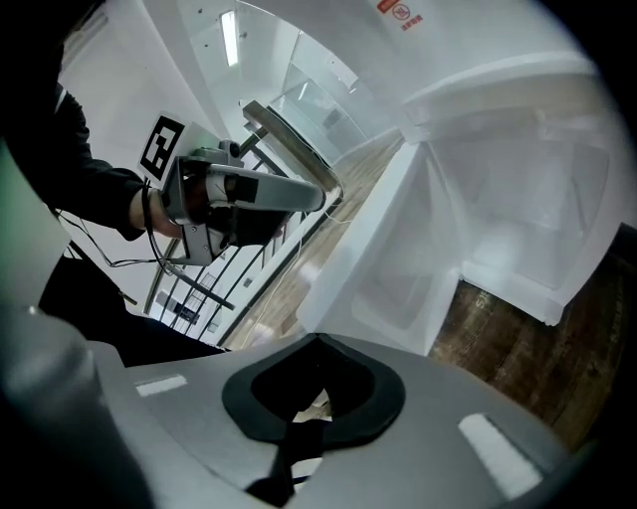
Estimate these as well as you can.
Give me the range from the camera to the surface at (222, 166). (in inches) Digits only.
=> 3.9
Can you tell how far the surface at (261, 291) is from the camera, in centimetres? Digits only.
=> 148.6
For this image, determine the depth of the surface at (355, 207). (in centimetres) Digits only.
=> 115.9
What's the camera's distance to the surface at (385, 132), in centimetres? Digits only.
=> 217.3
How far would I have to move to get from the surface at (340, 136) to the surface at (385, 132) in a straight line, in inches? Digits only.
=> 49.9
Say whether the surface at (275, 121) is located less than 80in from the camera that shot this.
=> yes
